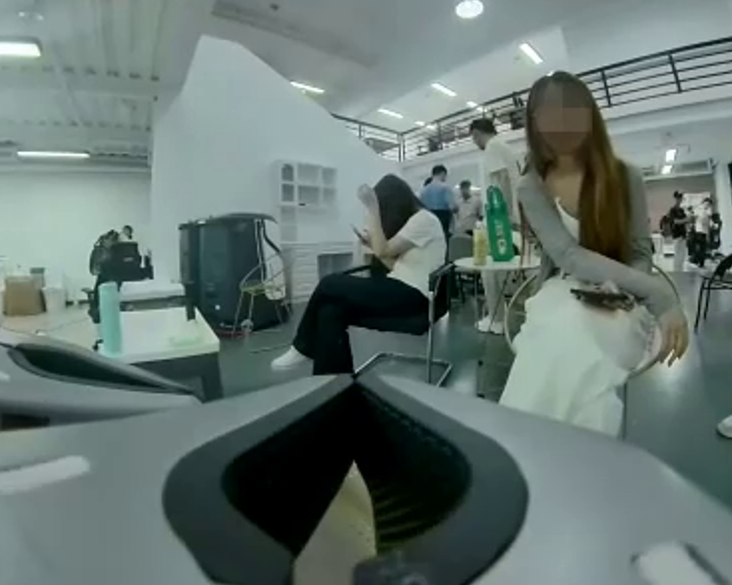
What's the depth to the surface at column 270, row 320, in meters? No need to be exact. Reply in plain English.
=> Close to 2.6 m.
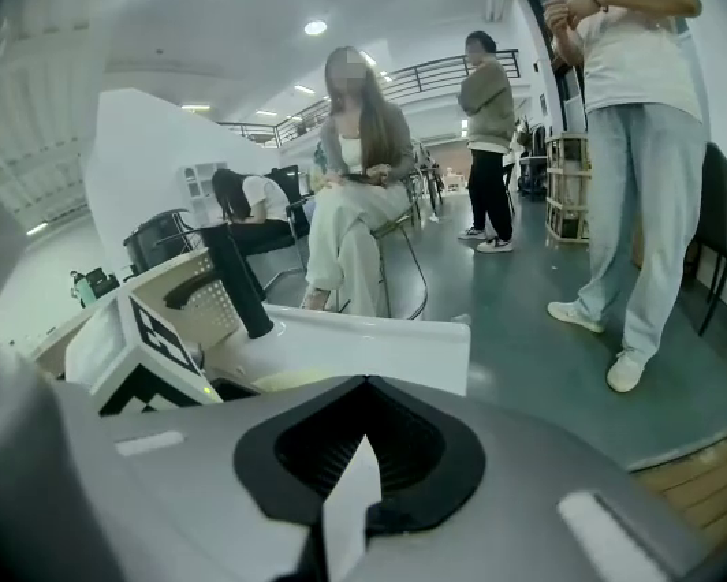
What's the depth to the surface at column 189, row 239, in meters? No need to be exact. Reply in plain English.
=> Close to 2.0 m.
